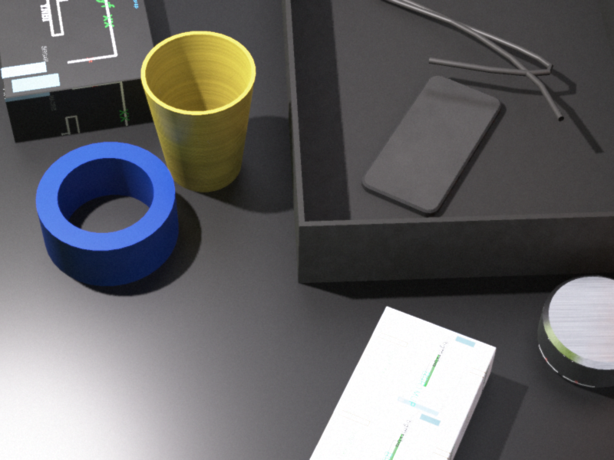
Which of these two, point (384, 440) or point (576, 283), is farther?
point (576, 283)

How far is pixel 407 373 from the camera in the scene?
1010mm

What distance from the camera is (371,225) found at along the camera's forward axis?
3.429 feet

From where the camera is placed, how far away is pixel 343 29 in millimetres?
1268

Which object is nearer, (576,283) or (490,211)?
(576,283)

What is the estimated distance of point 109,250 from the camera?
1.059m

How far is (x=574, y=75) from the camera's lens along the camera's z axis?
1237 mm

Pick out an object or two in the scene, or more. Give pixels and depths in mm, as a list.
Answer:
- phone (431, 146): 1174 mm

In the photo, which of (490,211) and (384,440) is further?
(490,211)

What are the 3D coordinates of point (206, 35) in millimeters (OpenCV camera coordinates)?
(-80, -156, 1110)

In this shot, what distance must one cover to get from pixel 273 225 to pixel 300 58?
188 millimetres

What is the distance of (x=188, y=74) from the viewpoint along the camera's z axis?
1.137m

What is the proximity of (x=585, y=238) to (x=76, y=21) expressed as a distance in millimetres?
469

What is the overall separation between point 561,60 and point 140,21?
1.241 feet

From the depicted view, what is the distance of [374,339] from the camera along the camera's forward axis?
1.027 metres

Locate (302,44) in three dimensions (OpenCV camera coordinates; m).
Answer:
(-0.005, -0.169, 1.256)

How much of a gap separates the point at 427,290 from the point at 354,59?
0.255 meters

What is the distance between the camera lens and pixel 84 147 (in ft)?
3.673
